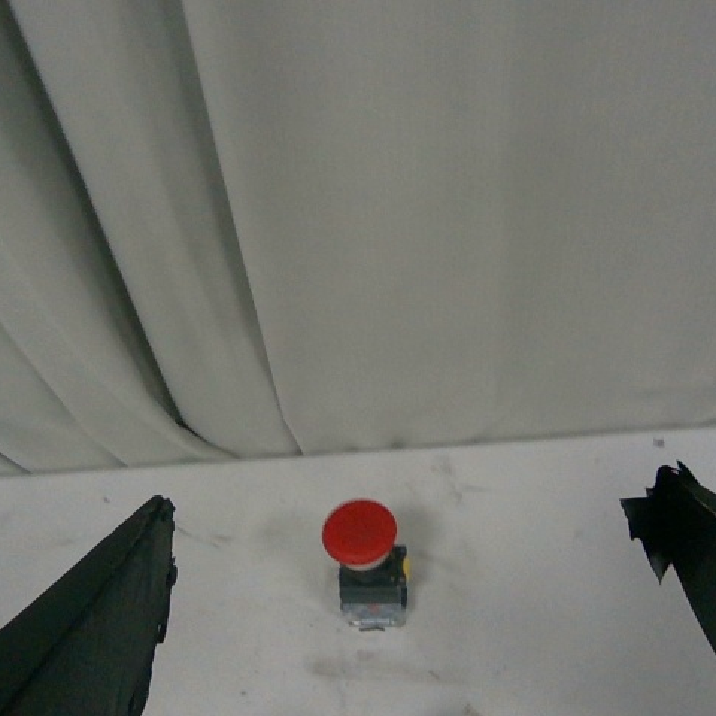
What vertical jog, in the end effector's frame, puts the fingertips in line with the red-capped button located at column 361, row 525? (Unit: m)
You'd move 0.147 metres down.

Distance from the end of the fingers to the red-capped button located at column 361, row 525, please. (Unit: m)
I estimate 0.202 metres.

